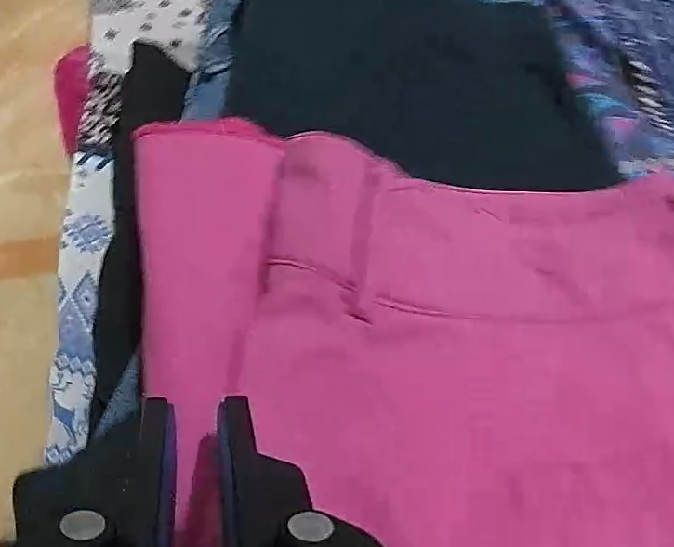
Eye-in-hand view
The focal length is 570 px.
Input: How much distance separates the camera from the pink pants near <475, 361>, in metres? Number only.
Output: 0.166
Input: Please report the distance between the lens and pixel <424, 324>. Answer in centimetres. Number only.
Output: 16.7
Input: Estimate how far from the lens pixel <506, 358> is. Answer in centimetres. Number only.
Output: 17.0
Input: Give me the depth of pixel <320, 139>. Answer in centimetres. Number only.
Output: 17.7
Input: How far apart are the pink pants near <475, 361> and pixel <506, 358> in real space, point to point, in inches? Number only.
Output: 0.4
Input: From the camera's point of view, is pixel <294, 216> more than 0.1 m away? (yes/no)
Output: Yes.
